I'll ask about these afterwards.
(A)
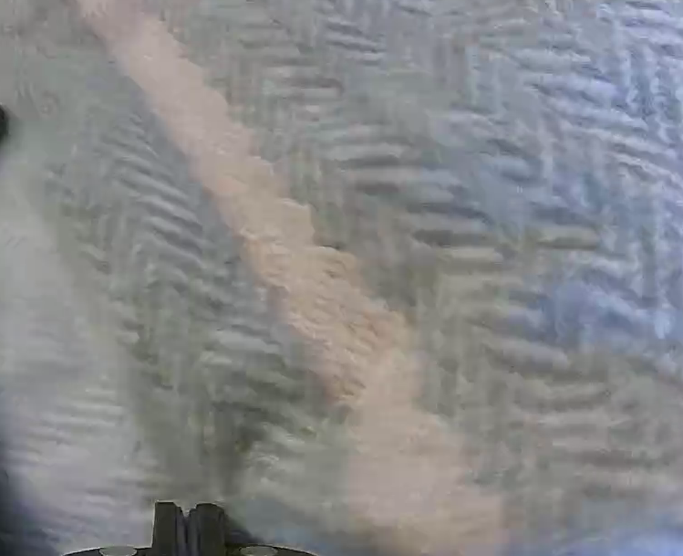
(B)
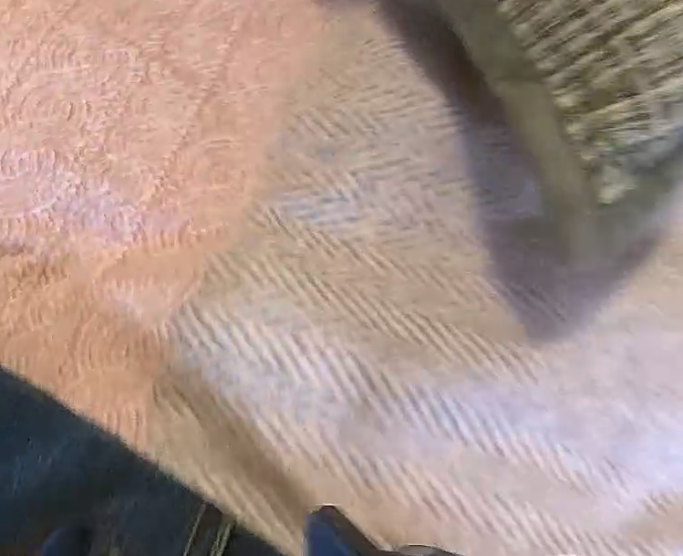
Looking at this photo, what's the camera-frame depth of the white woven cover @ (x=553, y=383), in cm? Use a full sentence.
The z-distance from the camera to the white woven cover @ (x=553, y=383) is 20.8 centimetres.

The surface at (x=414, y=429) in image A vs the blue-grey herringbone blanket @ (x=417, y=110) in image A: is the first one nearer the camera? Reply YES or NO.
YES

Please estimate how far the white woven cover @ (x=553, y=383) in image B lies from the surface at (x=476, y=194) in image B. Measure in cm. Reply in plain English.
Straight-line distance, the white woven cover @ (x=553, y=383) in image B to the surface at (x=476, y=194) in image B: 6.8 centimetres.

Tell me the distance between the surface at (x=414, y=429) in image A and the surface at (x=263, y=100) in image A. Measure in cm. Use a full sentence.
The actual distance between the surface at (x=414, y=429) in image A and the surface at (x=263, y=100) in image A is close to 10.2 centimetres.

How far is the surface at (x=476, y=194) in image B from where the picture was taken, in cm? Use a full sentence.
The distance from the camera to the surface at (x=476, y=194) in image B is 23.1 centimetres.

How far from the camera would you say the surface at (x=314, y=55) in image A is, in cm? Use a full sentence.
Measured from the camera, the surface at (x=314, y=55) in image A is 18.3 centimetres away.

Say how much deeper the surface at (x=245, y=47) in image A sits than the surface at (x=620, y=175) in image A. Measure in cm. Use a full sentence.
How much farther the surface at (x=245, y=47) in image A is than the surface at (x=620, y=175) in image A from the camera: 6.7 centimetres.

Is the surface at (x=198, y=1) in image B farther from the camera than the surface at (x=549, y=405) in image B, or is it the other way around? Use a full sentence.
Between the surface at (x=549, y=405) in image B and the surface at (x=198, y=1) in image B, the one that lies farther from the camera is the surface at (x=198, y=1) in image B.

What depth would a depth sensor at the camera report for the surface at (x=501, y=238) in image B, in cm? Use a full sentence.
Along the camera's viewing axis, the surface at (x=501, y=238) in image B is 22.6 centimetres out.

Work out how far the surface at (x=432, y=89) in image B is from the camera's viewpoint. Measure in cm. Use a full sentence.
The camera is separated from the surface at (x=432, y=89) in image B by 24.4 centimetres.

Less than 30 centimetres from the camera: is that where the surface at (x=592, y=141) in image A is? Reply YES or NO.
YES

